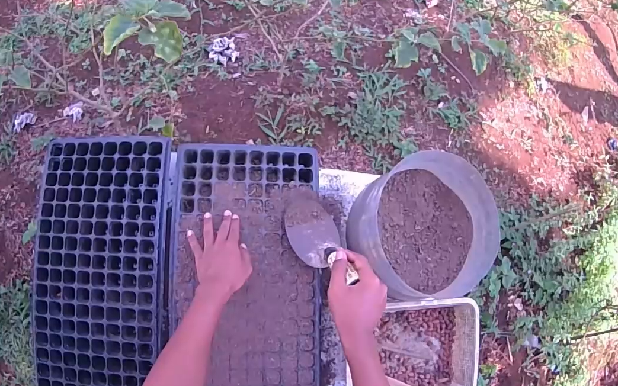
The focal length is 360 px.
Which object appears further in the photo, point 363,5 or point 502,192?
point 363,5

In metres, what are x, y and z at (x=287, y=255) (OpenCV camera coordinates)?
(-0.040, 0.115, 0.660)

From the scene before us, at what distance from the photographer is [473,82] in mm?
1857

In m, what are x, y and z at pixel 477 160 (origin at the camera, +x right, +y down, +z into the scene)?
(0.872, -0.181, 1.738)

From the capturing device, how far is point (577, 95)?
223.5 cm

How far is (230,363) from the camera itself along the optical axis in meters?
0.585

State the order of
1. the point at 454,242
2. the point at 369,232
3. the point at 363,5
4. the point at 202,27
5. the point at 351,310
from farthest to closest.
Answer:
1. the point at 363,5
2. the point at 202,27
3. the point at 454,242
4. the point at 369,232
5. the point at 351,310

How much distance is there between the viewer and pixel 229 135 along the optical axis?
1.450 meters

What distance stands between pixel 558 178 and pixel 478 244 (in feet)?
5.677

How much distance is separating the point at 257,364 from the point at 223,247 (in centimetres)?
22.3

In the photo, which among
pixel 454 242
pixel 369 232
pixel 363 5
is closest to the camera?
pixel 369 232

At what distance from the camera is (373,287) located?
1.539 ft

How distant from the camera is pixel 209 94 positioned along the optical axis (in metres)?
1.519

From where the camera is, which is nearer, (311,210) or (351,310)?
(351,310)

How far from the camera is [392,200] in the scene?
0.649m

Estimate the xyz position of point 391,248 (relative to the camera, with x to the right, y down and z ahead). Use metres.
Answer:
(0.145, 0.096, 0.623)

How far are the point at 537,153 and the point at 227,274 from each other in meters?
2.088

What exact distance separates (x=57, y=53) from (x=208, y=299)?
6.044ft

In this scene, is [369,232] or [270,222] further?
[270,222]

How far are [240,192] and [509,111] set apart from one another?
189.2cm

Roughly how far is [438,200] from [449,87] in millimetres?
1352

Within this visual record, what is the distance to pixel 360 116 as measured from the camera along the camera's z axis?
1.565 meters

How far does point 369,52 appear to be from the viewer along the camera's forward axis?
1.781m
